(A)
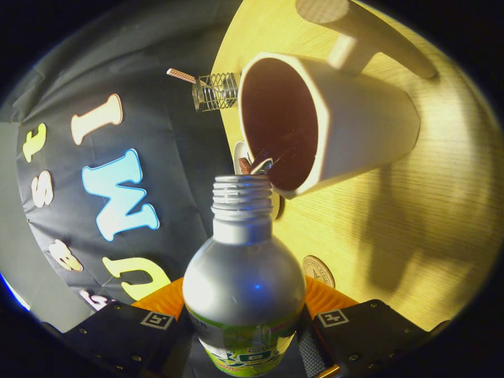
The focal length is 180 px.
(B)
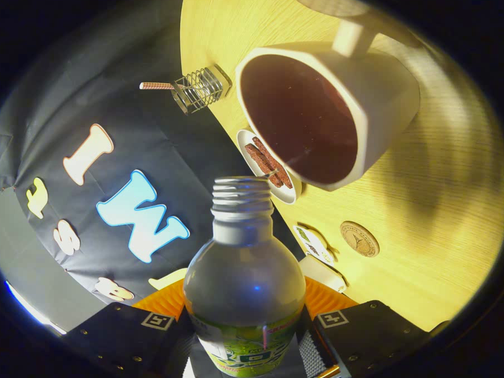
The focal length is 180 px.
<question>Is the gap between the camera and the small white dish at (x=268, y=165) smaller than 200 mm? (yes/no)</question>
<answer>no</answer>
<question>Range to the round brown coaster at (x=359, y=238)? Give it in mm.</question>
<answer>280 mm</answer>
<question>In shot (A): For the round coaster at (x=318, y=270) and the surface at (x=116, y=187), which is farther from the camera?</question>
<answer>the surface at (x=116, y=187)</answer>
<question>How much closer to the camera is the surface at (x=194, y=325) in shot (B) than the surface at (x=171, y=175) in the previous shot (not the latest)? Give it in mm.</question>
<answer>567 mm</answer>
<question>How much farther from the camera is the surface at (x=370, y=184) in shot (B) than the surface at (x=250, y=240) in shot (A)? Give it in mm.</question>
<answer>117 mm</answer>
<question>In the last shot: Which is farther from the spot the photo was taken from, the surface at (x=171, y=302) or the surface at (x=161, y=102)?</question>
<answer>the surface at (x=161, y=102)</answer>
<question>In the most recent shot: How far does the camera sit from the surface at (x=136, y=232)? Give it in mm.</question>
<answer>621 mm</answer>
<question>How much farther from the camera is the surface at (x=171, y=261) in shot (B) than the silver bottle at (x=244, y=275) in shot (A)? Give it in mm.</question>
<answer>602 mm</answer>
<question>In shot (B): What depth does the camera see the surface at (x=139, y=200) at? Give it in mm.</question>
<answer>610 mm</answer>
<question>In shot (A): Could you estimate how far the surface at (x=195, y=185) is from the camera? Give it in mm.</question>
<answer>665 mm</answer>
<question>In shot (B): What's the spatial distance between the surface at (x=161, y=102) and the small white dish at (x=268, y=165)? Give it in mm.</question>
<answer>526 mm</answer>
